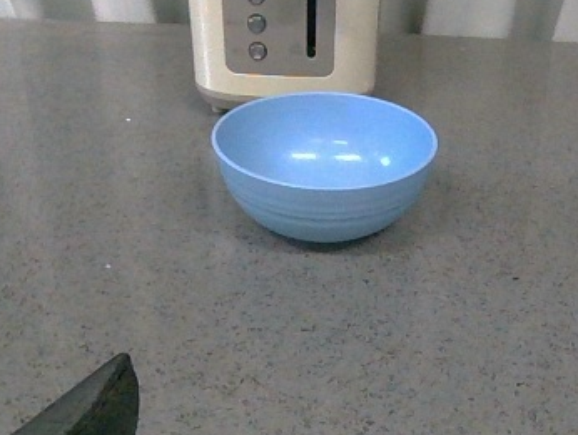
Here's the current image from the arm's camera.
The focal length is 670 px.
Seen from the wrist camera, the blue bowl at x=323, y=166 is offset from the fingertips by 2.5 centimeters left.
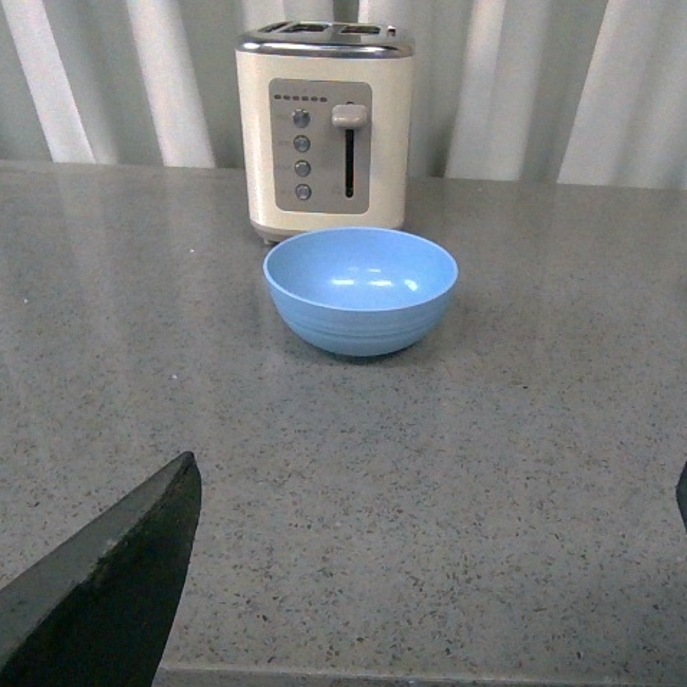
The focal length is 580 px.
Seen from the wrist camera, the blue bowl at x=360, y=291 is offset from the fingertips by 2.5 centimeters left.
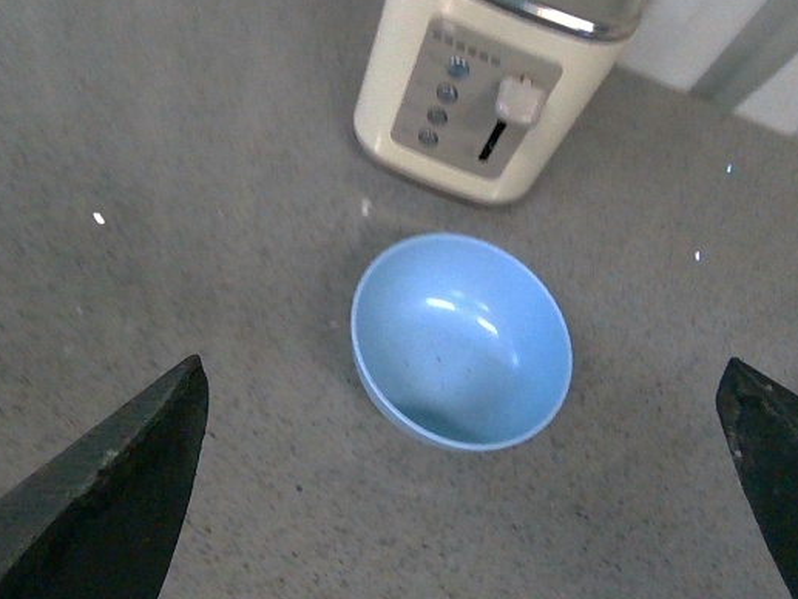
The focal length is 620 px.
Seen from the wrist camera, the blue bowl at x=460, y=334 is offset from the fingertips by 3.2 centimeters right.
